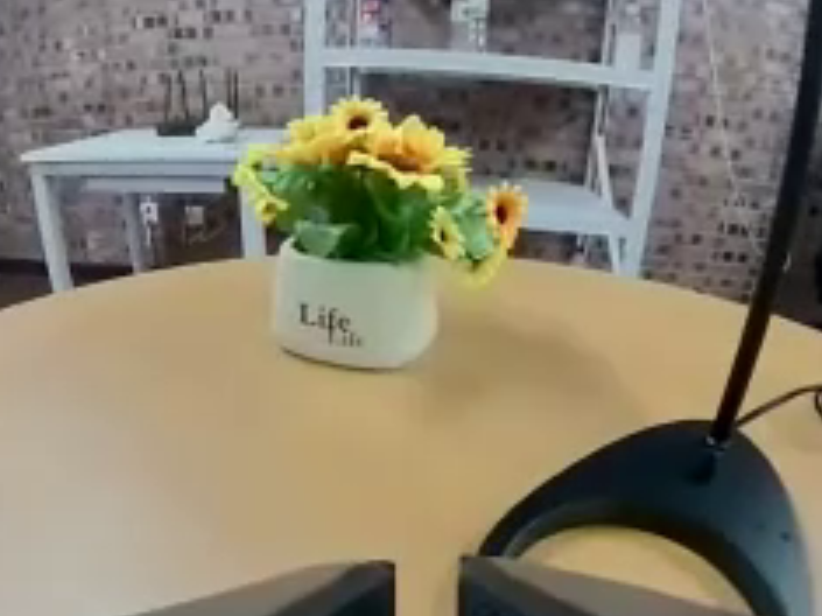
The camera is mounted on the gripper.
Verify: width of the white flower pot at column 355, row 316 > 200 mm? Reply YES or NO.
NO.
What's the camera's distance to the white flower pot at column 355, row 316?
I'd say 36.1 cm.
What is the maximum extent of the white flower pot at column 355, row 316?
Looks like 11.8 cm.
